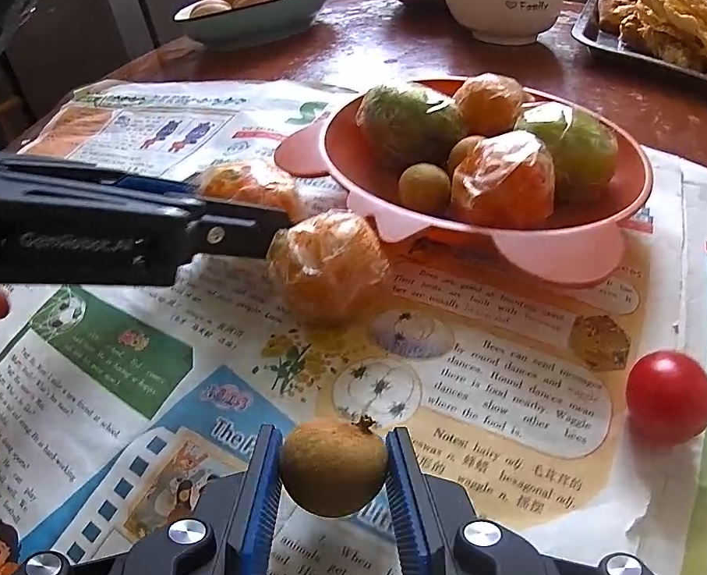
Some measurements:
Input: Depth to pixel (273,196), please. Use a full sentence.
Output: Seen from the camera, pixel (273,196) lies at a depth of 17.5 cm.
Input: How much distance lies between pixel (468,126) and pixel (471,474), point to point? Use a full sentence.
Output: Between pixel (468,126) and pixel (471,474), the distance is 16.0 cm.
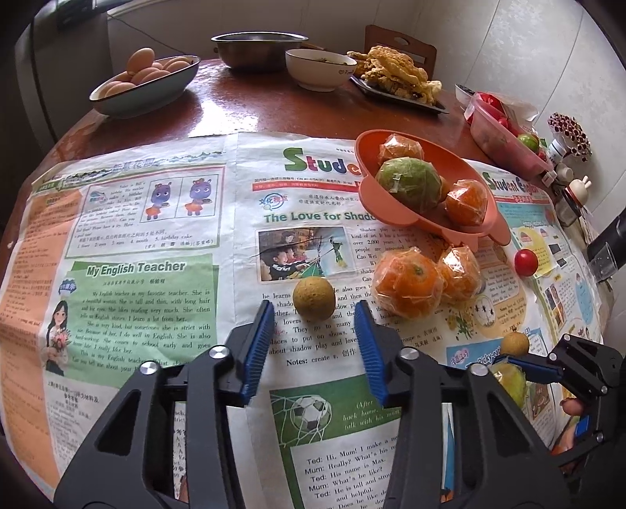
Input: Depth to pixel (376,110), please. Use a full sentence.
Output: Seen from the camera, pixel (376,110) lies at a depth of 31.3 cm.
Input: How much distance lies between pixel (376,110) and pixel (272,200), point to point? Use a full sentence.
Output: Between pixel (376,110) and pixel (272,200), the distance is 25.9 cm.
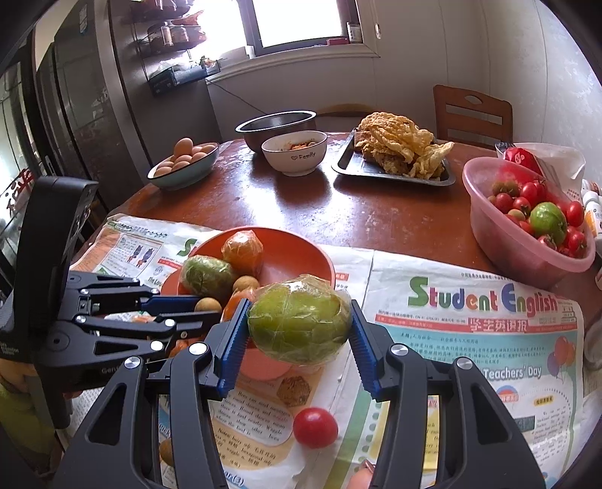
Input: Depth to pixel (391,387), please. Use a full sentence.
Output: Seen from the camera, pixel (391,387) lies at a depth of 6.1 cm.
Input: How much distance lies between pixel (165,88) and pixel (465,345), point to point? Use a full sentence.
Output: Between pixel (165,88) and pixel (465,345), the distance is 107.4 cm.
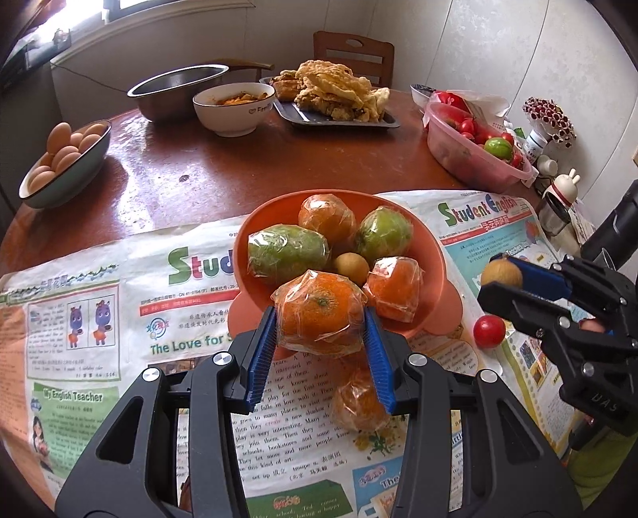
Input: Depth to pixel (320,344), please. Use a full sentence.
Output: Seen from the camera, pixel (320,344) lies at a depth of 10.0 cm.
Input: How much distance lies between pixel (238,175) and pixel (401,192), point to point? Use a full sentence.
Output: Between pixel (238,175) and pixel (401,192), the distance is 18.0 cm.
